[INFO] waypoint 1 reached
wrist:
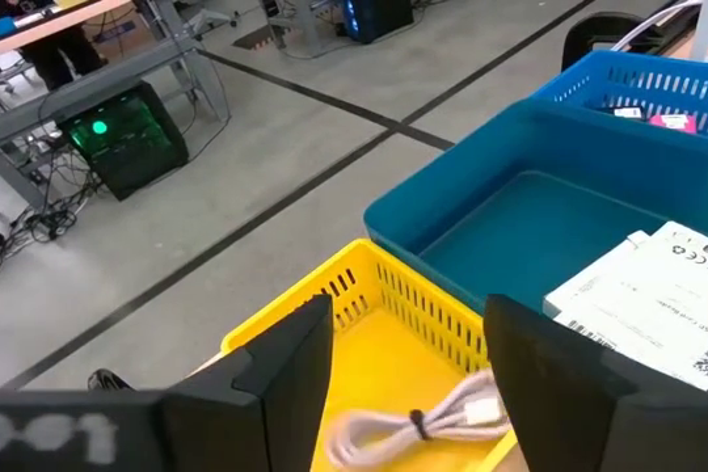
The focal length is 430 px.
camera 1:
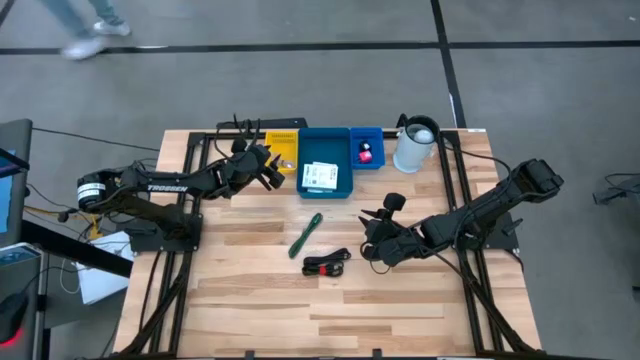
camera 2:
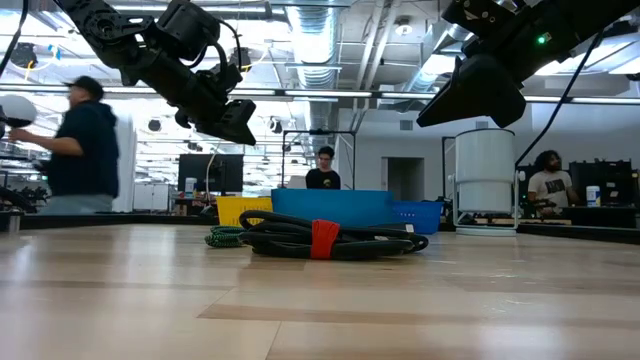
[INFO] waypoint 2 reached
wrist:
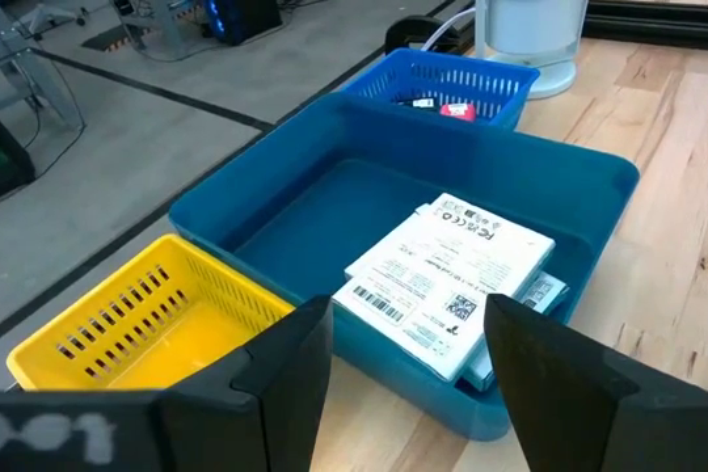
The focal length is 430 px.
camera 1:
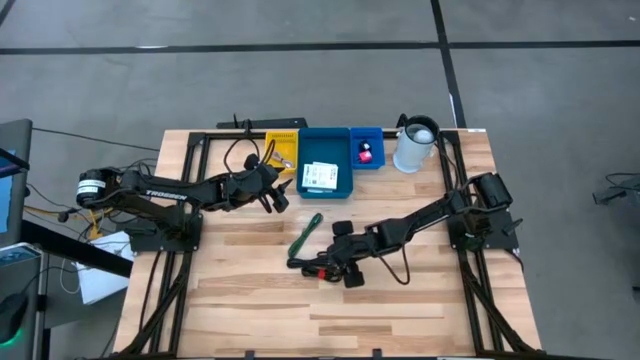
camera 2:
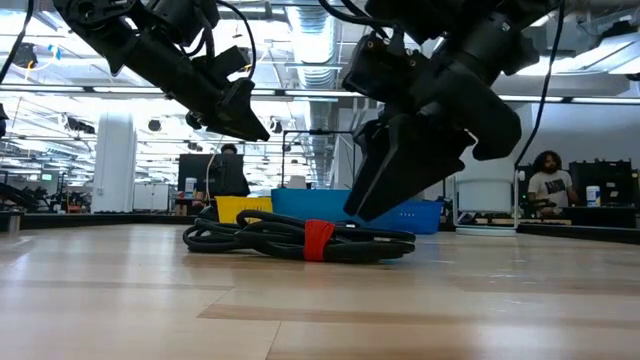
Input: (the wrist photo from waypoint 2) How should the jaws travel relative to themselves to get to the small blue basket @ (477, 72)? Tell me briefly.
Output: 8.7 centimetres to the right, 6.7 centimetres up and 33.1 centimetres forward, gripper frame.
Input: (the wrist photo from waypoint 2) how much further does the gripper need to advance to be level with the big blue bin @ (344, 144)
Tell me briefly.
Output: Something like 30.6 centimetres.
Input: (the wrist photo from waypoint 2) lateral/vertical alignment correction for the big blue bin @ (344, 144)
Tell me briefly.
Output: Go 3.9 centimetres to the left and 0.4 centimetres up.
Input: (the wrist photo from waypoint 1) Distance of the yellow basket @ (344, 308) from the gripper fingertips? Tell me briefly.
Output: Something like 18.4 centimetres.
